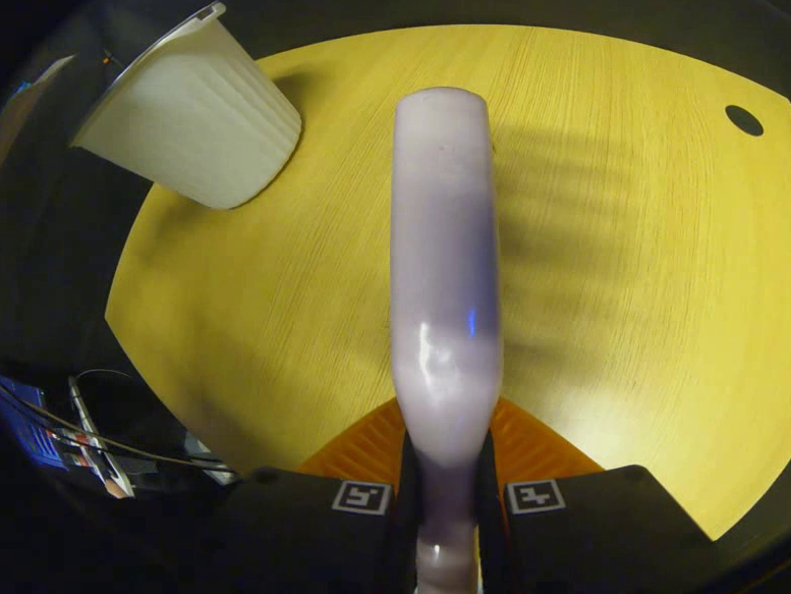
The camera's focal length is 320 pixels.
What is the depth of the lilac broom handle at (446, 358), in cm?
9.7
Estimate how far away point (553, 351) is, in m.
0.15
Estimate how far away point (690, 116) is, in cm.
15.8
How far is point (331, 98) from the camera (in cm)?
24.4
